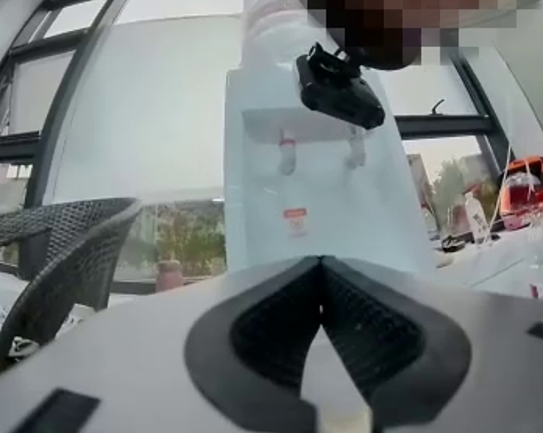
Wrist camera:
Prompt: Find the distance between the spot at pixel <425, 179> and the camera. I need it in inches. Number only.
Response: 42.7

Prompt: So how far away from us is the spot at pixel <173, 256> in this picture (inches)? Number only.
Response: 39.9

Prompt: Identify whichever of the spot at pixel <453, 197> and the dispenser at <311, 167> lies farther from the camera.
Response: spot at pixel <453, 197>

Prompt: How far into the scene is the spot at pixel <242, 215>, counting from the camera (inches)? Number only.
Response: 13.1

Prompt: please estimate depth for the spot at pixel <125, 50>
I need it in inches. Number only.
Response: 44.8

